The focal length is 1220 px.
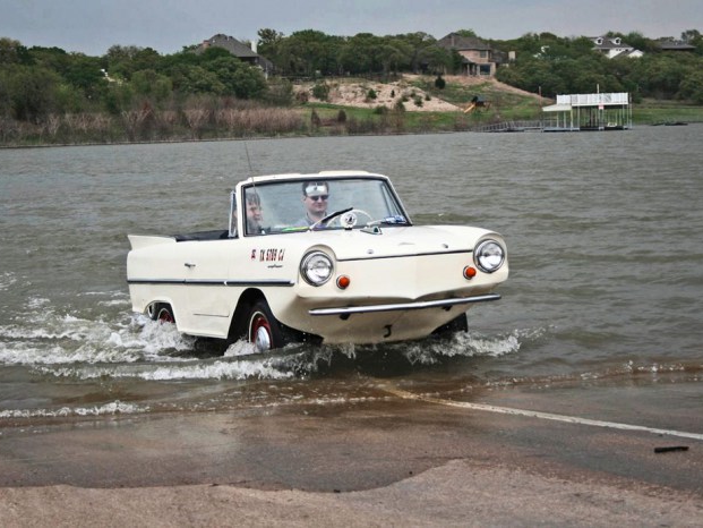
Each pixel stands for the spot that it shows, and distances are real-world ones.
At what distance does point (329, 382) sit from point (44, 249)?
16.2m

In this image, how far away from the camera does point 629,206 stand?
2997 cm

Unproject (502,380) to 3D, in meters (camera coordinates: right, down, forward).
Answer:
(1.31, 1.01, 10.61)

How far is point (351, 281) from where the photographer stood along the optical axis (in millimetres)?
9852

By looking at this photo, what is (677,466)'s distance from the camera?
6.87 meters

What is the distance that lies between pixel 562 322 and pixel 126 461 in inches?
305

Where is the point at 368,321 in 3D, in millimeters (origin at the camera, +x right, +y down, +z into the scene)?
(143, 480, 10226)

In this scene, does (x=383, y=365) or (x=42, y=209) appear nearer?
(x=383, y=365)

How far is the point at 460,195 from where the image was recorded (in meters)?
37.5

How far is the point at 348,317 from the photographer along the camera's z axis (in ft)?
33.2

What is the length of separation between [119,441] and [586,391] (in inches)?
157

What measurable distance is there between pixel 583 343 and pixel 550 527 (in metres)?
7.12

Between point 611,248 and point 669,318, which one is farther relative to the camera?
point 611,248

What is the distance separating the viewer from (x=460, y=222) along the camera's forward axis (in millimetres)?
28608

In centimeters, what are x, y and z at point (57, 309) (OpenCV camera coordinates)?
(-409, 64, 1692)

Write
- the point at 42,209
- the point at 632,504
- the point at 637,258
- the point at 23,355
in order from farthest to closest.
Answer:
the point at 42,209
the point at 637,258
the point at 23,355
the point at 632,504

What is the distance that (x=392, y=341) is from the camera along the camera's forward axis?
10.9 m

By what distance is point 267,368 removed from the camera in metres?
10.6

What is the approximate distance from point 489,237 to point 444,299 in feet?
2.28

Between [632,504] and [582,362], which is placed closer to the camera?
[632,504]

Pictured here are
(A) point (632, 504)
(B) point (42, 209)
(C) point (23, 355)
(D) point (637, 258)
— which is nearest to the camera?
(A) point (632, 504)

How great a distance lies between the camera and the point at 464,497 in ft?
20.6

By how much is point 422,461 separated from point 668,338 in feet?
21.0
